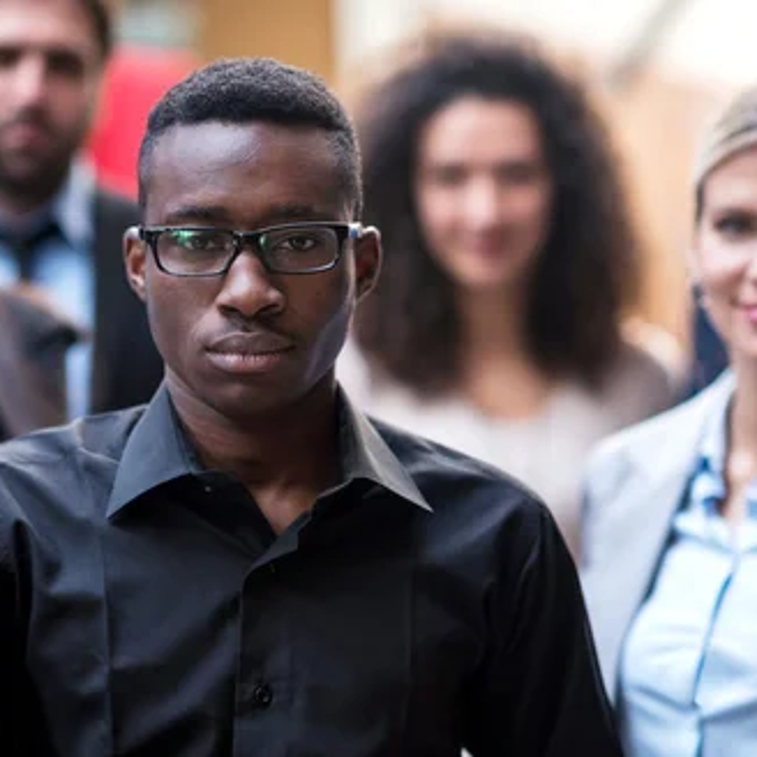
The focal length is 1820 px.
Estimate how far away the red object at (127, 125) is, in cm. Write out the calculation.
Edge pixels: (165, 49), (101, 186)
True size ~ 36.5 cm
Size in the image = sqrt((165 - 101)**2 + (186 - 49)**2) = 151 px
Distance from the camera = focal length * true size / size in the image = 1820 * 36.5 / 151 = 439.9 cm
